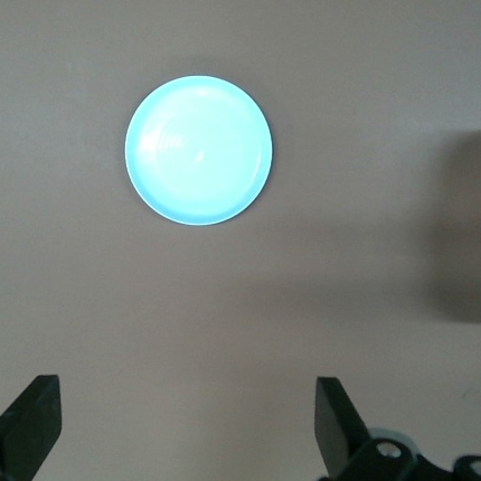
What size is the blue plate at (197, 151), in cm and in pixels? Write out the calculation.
Actual size ~ 18.5 cm
Edges: (198, 76), (198, 224)
Size in the image = 224 - 76 = 148 px
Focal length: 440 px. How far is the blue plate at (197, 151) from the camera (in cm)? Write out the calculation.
Distance from the camera = focal length * actual size / size in the image = 440 * 18.5 / 148 = 55.0 cm
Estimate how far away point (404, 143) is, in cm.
55.9
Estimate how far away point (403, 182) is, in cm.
56.6
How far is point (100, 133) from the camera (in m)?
0.567
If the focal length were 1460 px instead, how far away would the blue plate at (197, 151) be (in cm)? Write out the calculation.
Distance from the camera = focal length * actual size / size in the image = 1460 * 18.5 / 148 = 182.5 cm
